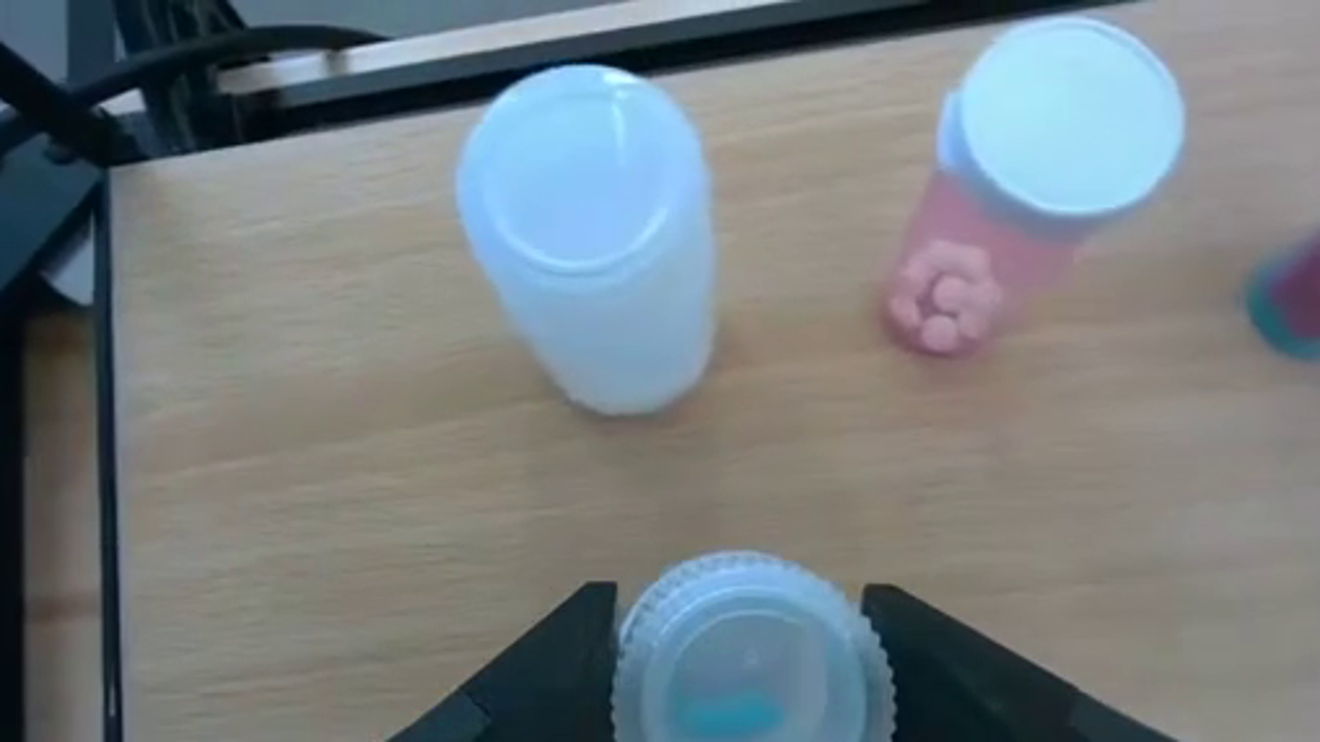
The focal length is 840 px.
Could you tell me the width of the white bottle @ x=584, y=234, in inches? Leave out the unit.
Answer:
1.3
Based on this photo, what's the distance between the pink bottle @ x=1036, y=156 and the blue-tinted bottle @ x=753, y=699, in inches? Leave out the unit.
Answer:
2.8
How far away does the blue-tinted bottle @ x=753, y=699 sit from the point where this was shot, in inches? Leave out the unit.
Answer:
3.6
